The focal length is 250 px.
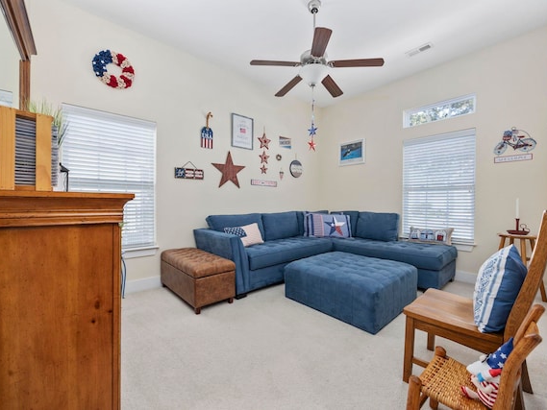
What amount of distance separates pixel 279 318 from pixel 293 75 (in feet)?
11.4

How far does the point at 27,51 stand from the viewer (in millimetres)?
1733

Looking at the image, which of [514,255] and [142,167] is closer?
[514,255]

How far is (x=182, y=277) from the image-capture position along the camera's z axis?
2.64 m

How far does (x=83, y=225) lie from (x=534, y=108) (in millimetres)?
4371

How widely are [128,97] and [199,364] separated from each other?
2897 mm

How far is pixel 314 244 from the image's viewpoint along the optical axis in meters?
3.72

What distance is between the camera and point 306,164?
16.6 ft

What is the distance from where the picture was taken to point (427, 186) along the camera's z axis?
3.86 meters

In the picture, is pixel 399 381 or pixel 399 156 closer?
pixel 399 381

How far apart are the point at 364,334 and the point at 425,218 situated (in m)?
2.52

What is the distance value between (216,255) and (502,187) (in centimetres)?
360

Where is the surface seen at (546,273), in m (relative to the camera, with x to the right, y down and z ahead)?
(3.01, 0.75, 2.88)

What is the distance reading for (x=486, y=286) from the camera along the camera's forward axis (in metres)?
1.26

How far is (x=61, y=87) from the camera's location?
97.9 inches

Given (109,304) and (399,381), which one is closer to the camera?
(109,304)

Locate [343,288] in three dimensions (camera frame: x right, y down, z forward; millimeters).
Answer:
(623, 748, 2282)

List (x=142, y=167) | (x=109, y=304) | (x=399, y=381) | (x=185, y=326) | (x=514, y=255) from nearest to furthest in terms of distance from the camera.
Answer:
(x=109, y=304) < (x=514, y=255) < (x=399, y=381) < (x=185, y=326) < (x=142, y=167)

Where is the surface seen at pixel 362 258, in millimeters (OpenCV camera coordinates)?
(1029, 623, 2961)

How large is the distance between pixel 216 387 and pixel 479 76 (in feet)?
14.7

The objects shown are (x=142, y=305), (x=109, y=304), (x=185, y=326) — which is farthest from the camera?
(x=142, y=305)

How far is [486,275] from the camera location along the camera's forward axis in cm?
130

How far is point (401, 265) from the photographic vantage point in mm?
2684
